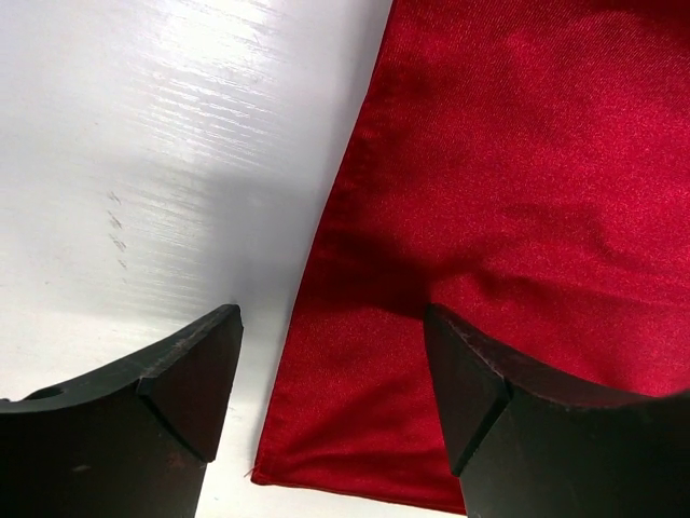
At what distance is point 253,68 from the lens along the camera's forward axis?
115 mm

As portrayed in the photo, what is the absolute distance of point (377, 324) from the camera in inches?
6.24

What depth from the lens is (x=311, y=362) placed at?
0.165 meters

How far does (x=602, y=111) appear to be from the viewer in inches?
4.93

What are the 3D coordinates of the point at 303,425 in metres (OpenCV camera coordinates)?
(-0.019, 0.069, 0.182)

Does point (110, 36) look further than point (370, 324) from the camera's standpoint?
No

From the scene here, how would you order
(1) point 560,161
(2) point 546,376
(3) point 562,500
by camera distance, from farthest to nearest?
(1) point 560,161, (2) point 546,376, (3) point 562,500

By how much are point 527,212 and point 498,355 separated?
0.214 ft

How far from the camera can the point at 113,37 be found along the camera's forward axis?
11.0 centimetres

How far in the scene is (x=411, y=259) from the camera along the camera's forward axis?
0.146m

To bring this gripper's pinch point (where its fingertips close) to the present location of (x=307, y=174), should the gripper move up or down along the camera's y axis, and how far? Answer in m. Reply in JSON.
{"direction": "up", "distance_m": 0.044}

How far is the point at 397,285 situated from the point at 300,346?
44mm

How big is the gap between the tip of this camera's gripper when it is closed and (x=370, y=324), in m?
0.018

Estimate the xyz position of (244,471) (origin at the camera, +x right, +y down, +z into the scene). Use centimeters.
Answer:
(-4.8, 9.5, 19.4)

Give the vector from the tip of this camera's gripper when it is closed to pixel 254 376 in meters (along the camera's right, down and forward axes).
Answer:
(-0.031, 0.028, 0.018)

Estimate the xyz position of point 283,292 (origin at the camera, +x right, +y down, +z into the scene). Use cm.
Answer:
(-2.3, 1.0, 15.0)

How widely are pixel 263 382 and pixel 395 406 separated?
0.057 m

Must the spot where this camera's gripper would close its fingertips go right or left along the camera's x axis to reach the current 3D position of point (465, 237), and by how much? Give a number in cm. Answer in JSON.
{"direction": "right", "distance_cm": 4.6}

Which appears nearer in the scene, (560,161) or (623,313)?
(560,161)

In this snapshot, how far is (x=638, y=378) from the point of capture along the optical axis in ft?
0.588

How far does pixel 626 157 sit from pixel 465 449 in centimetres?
10.4

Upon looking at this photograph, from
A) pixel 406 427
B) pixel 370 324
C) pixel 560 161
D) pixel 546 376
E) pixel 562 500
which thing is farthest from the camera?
pixel 406 427

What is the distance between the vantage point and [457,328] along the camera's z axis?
114 mm

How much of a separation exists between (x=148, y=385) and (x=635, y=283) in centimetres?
16.5

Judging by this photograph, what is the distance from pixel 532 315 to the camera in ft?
0.527

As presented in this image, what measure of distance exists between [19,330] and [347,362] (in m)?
0.121

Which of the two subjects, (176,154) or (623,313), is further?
(623,313)
